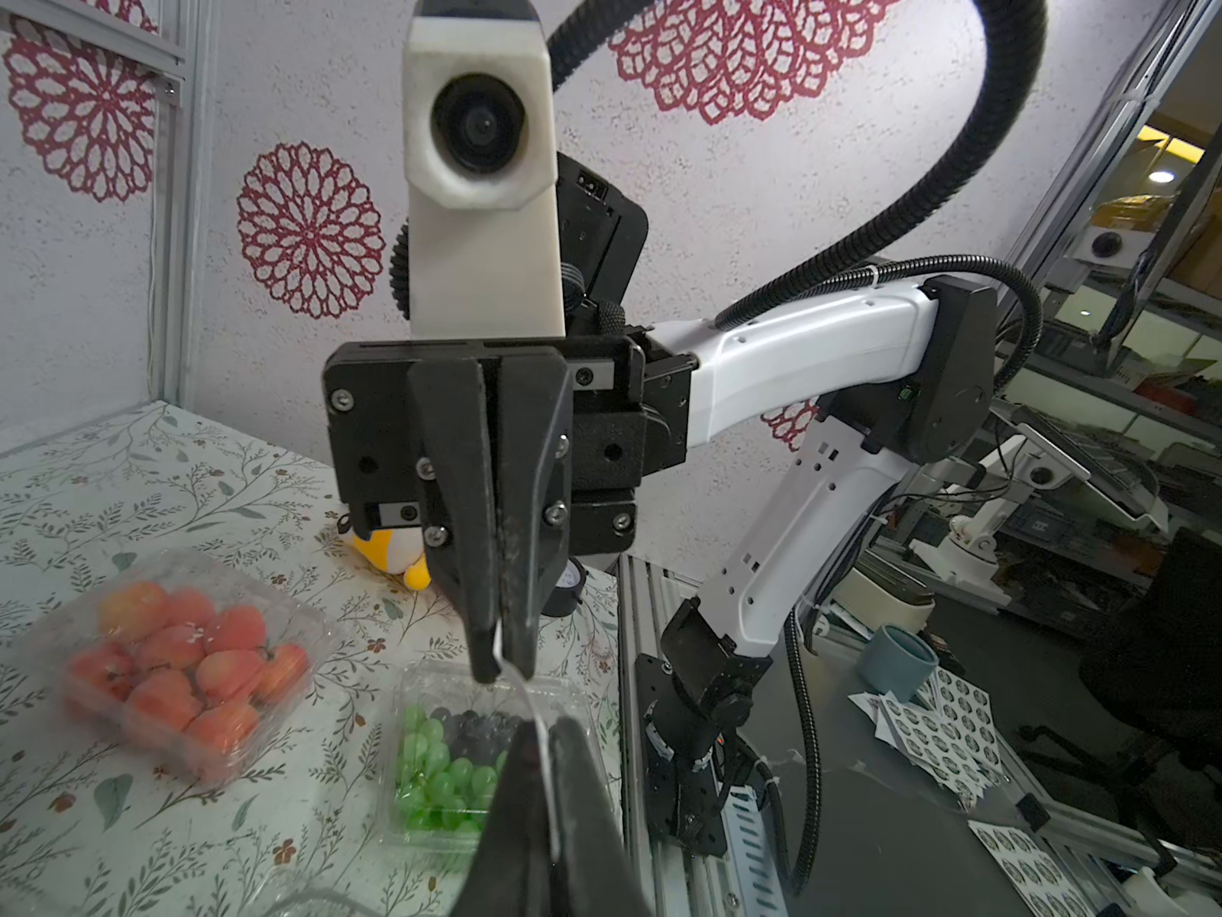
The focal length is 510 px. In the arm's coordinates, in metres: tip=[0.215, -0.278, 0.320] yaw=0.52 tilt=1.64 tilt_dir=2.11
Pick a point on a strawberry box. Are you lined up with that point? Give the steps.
Strawberry box: at (179, 667)
Spot straight below the gripper: below the picture
Gap right in the picture: about -0.193 m
Gap up in the picture: about 0.206 m
Picture right, in the arm's axes = (cos(yaw), sin(yaw)) = (cos(0.52), sin(0.52)) = (0.868, 0.497)
Picture up, in the arm's axes = (-sin(yaw), cos(yaw)) = (-0.497, 0.868)
Move = gap right * picture right + gap up * picture up = -0.193 * (0.868, 0.497) + 0.206 * (-0.497, 0.868) = (-0.270, 0.083) m
Target = tip + move = (0.215, -0.278) + (-0.270, 0.083) = (-0.055, -0.195) m
Distance to move = sqrt((-0.270)^2 + 0.083^2) = 0.282 m
Lined up (within 0.02 m)? 0.282 >= 0.02, so no
